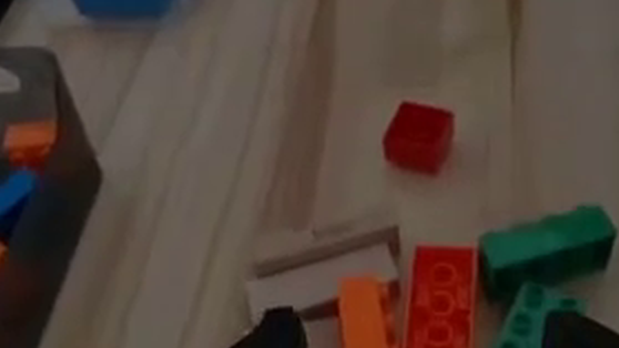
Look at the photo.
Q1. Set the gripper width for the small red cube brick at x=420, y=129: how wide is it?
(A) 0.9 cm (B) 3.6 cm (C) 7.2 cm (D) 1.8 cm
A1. (B)

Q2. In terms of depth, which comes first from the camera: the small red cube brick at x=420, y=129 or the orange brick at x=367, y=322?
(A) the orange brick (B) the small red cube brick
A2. (A)

